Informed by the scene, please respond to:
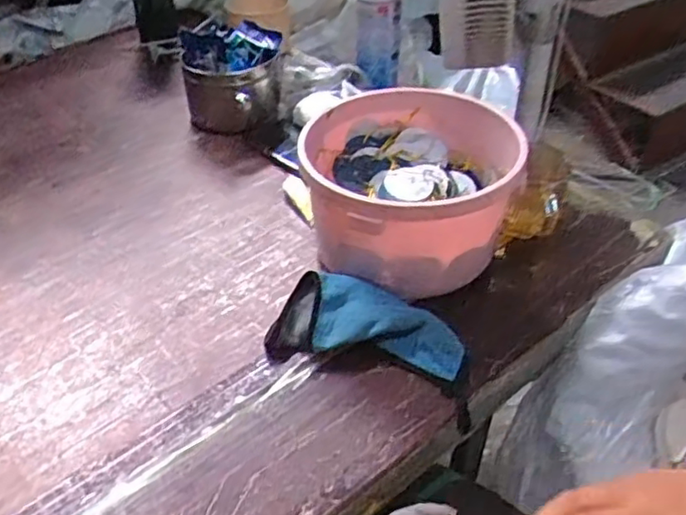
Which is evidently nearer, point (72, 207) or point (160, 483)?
point (160, 483)

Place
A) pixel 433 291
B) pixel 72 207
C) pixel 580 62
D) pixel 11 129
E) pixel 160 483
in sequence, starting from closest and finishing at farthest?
pixel 160 483, pixel 433 291, pixel 72 207, pixel 11 129, pixel 580 62

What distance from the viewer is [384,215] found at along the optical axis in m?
0.60

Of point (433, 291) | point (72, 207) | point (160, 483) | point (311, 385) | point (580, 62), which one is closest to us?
point (160, 483)

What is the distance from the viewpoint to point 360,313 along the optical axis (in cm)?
65.2

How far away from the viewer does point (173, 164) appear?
915 mm

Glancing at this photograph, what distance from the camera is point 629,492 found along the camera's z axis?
0.36 m

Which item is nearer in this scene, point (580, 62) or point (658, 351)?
point (658, 351)

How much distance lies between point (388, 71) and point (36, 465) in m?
0.71

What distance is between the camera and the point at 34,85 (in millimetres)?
1170

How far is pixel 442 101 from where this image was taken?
0.76 meters

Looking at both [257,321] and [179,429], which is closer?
[179,429]

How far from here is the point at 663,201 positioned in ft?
6.52

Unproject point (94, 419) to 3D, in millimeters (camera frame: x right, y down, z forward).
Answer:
(-221, 144, 606)

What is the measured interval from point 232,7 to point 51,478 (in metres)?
0.86

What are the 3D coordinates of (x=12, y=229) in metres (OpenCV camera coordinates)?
(-0.401, -0.034, 0.826)

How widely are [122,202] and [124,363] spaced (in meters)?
0.28

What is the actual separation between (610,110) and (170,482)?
1.83m

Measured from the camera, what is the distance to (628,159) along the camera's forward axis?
6.803ft

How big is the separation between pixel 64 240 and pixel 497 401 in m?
0.53

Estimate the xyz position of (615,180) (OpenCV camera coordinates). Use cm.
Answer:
(83.4, -23.5, 208.3)

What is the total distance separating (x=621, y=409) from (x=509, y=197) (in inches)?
9.54

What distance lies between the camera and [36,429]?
0.60 meters
